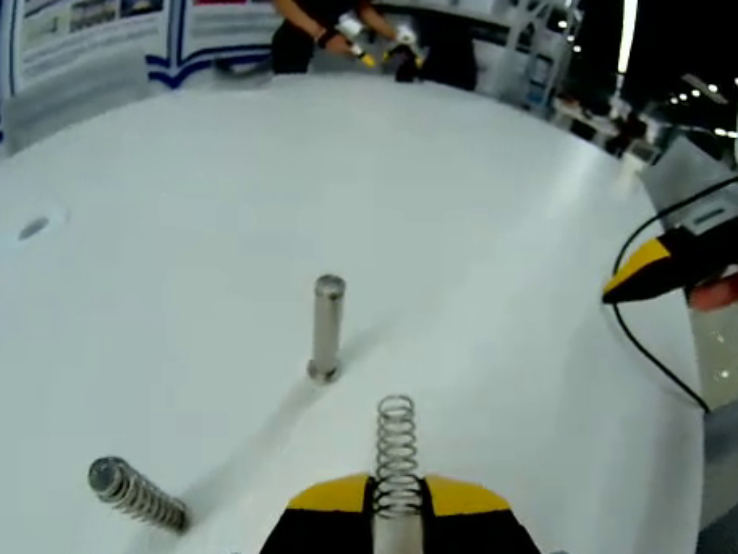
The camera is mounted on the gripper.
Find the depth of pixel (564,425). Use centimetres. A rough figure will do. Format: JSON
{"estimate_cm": 16}
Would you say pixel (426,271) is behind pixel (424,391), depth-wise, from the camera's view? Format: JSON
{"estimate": true}
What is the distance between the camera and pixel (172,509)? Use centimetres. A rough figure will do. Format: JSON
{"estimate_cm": 9}
